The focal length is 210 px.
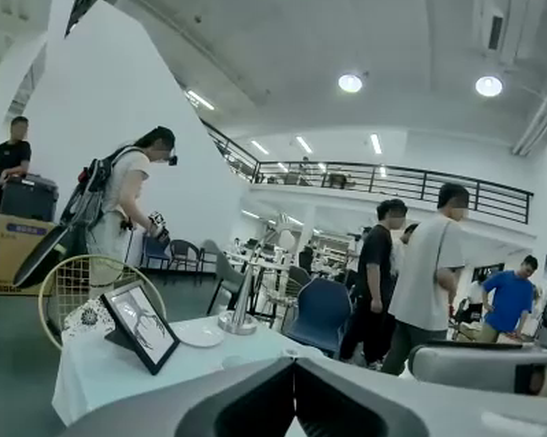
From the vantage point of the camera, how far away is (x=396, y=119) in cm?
414.3

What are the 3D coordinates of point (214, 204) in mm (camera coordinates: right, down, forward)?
(-1066, -262, 3756)

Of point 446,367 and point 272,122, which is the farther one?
point 272,122

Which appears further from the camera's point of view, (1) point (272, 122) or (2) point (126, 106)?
(1) point (272, 122)

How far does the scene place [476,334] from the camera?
6.834 ft

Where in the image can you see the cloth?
[104,376]

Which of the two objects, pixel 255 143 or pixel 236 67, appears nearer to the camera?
pixel 236 67

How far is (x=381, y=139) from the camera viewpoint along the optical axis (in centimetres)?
464.7

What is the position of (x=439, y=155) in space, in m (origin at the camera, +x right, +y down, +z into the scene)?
(3.644, -1.571, 3.845)

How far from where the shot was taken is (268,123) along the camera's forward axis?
19.647ft

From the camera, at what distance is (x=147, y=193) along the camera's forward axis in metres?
2.745

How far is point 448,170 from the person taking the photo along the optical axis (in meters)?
3.728

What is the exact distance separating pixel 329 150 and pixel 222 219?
136.39 inches

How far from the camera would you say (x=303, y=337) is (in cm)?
120.5

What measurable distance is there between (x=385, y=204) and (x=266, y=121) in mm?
5300

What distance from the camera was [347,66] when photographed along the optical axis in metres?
3.914

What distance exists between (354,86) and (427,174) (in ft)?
7.873

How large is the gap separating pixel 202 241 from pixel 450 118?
18.533 feet
